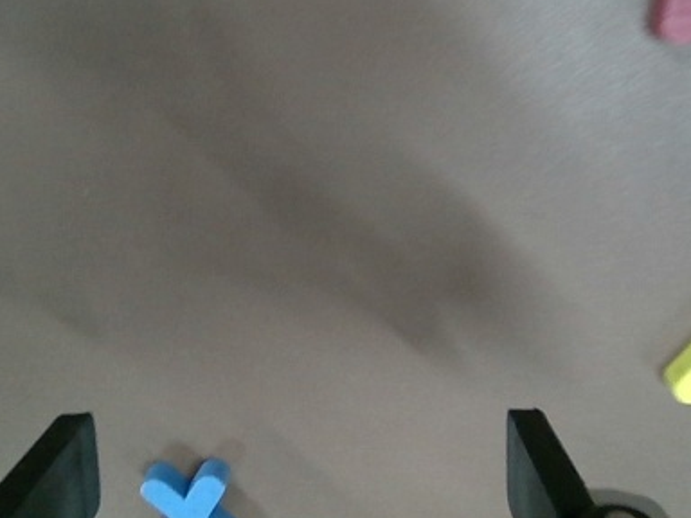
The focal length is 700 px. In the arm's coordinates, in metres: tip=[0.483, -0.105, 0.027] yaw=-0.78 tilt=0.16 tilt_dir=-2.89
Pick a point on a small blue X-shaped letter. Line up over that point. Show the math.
Small blue X-shaped letter: at (195, 517)
Going straight down, the gripper lands at: (320, 348)
Offset right in the picture ≈ -0.038 m
Offset up in the picture ≈ -0.054 m
Picture right, in the arm's axes = (cos(yaw), sin(yaw)) = (cos(-0.78), sin(-0.78)) = (0.711, -0.703)
Picture up, in the arm's axes = (-sin(yaw), cos(yaw)) = (0.703, 0.711)
Move = offset right * picture right + offset up * picture up = -0.038 * (0.711, -0.703) + (-0.054) * (0.703, 0.711) = (-0.065, -0.012) m
New position = tip + move = (0.483, -0.105) + (-0.065, -0.012) = (0.418, -0.117) m
Distance to move = sqrt((-0.065)^2 + (-0.012)^2) = 0.066 m
Lined up before the move (within 0.02 m)? 0.066 >= 0.02, so no
